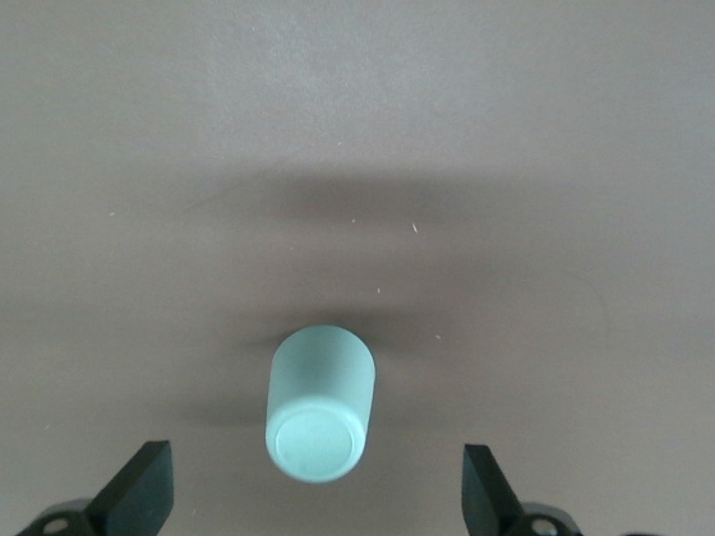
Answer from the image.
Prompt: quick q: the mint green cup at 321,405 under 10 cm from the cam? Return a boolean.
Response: false

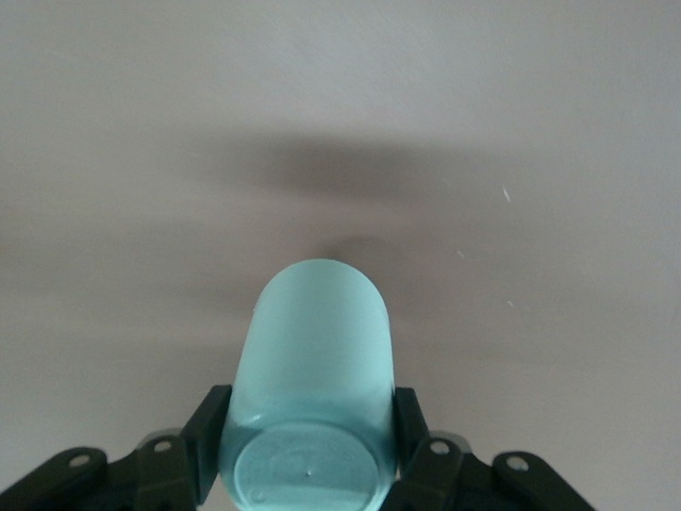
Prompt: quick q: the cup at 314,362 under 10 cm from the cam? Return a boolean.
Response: false

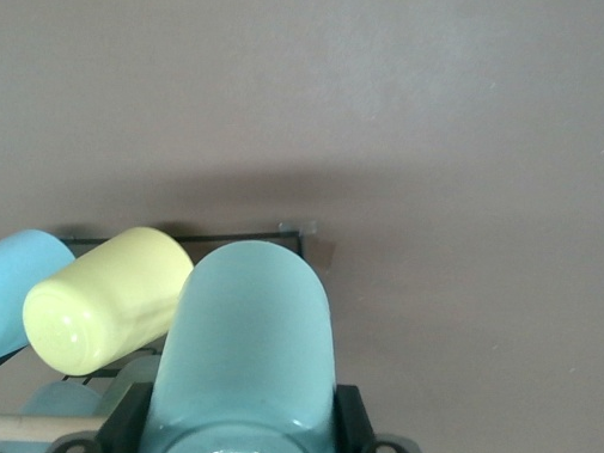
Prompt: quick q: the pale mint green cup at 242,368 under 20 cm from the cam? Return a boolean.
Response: true

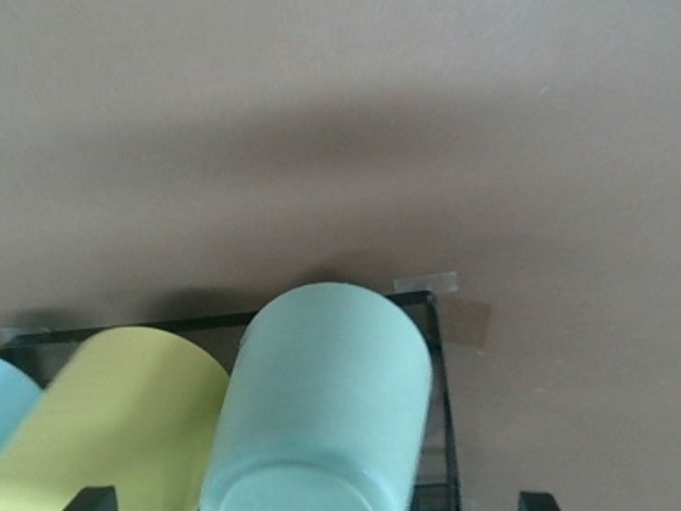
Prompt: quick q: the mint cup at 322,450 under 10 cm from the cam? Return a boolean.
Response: false

